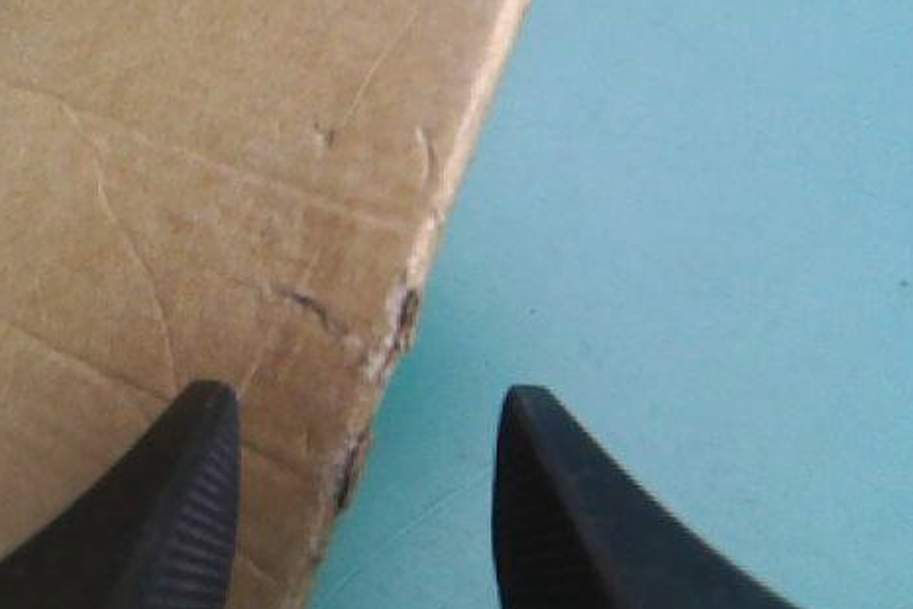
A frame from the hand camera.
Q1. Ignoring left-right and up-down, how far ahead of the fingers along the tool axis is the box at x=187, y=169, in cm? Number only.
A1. 3

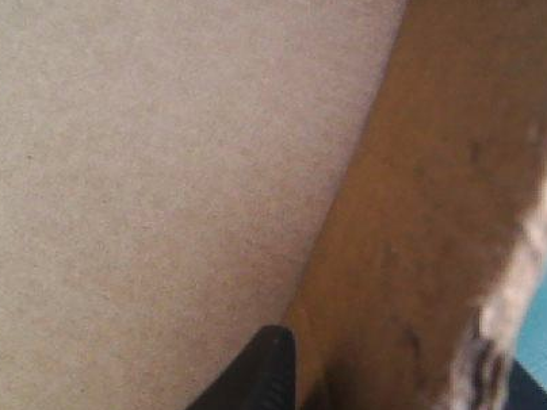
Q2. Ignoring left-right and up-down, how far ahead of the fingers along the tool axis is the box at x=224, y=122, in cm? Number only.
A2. 5

